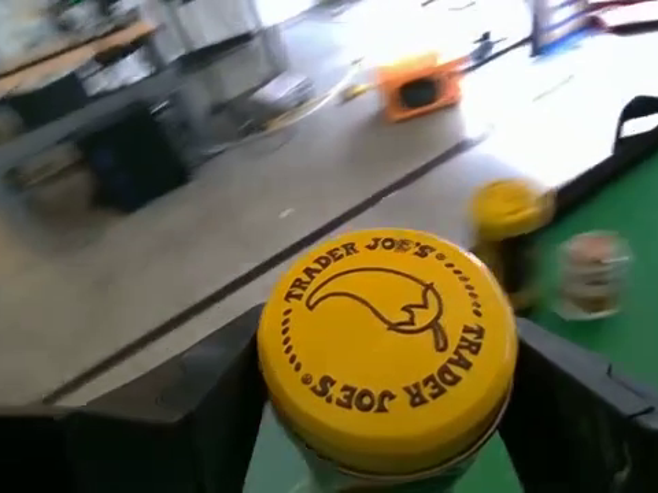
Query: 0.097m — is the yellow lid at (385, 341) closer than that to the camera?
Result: yes
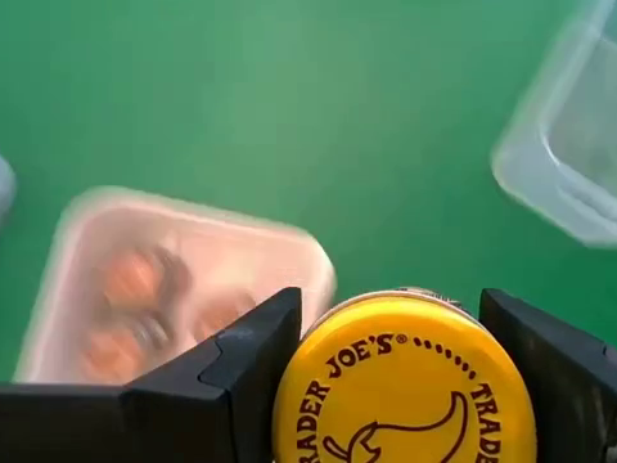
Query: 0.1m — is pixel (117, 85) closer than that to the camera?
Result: no
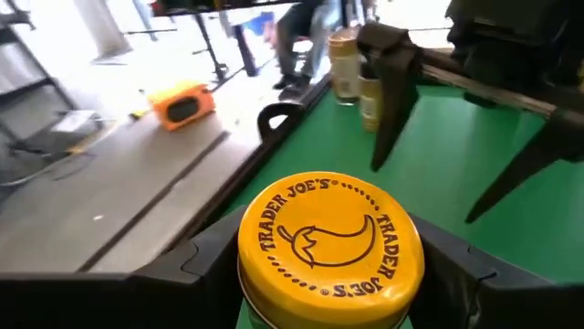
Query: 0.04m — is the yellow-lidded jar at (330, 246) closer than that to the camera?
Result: no
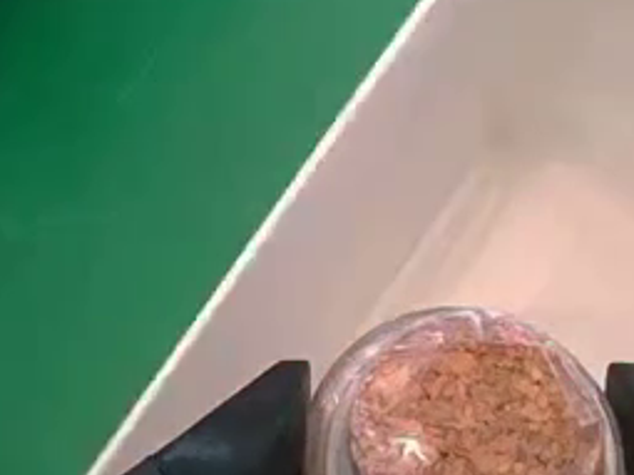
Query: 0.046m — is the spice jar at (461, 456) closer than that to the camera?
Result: no
